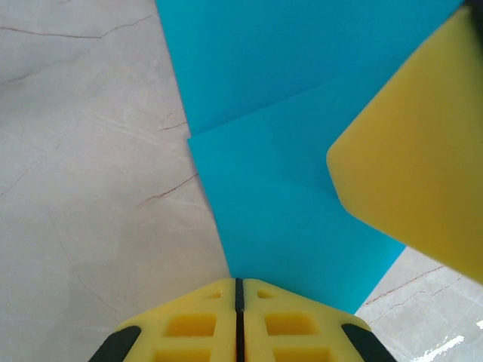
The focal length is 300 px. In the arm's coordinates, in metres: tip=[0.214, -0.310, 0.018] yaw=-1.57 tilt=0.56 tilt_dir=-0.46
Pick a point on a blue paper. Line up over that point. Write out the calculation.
Blue paper: at (289, 235)
Where the gripper would land: (237, 291)
Offset right in the image: about 0.017 m
Offset up in the image: about 0.017 m
Image right, in the arm's axes = (cos(yaw), sin(yaw)) = (cos(-1.57), sin(-1.57)) = (0.001, -1.000)
Image up, in the arm's axes = (-sin(yaw), cos(yaw)) = (1.000, 0.001)
Move = offset right * image right + offset up * image up = 0.017 * (0.001, -1.000) + 0.017 * (1.000, 0.001) = (0.017, -0.017) m
Target = tip + move = (0.214, -0.310) + (0.017, -0.017) = (0.231, -0.327) m
Length of the move = sqrt(0.017^2 + (-0.017)^2) = 0.024 m
Already lined up (within 0.02 m)? 0.024 >= 0.02, so no
